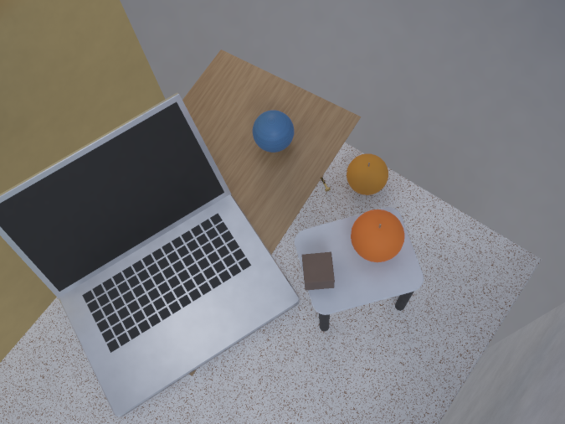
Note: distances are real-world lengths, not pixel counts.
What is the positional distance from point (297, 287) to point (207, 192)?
0.221 m

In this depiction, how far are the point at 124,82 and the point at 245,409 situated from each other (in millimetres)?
821

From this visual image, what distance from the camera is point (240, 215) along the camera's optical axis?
3.226ft

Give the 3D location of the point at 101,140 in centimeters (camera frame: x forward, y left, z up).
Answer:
(85.1, 26.8, 10.6)

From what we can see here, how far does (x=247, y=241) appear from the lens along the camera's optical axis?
3.166 ft

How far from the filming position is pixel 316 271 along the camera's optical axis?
0.754 m

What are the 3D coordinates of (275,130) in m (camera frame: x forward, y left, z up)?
(0.976, 0.011, 0.137)

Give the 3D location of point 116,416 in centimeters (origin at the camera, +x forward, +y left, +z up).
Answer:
(87.5, 25.3, -31.2)

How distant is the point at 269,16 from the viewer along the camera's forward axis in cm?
227.5

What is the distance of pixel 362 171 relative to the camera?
944mm

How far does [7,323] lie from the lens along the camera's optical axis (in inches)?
58.03

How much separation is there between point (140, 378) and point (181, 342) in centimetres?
8.3

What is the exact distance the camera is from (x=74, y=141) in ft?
4.279

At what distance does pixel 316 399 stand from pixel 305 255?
0.253 metres

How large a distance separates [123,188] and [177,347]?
10.43 inches

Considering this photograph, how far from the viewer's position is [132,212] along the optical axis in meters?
0.933

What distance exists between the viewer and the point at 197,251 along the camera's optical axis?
37.92 inches
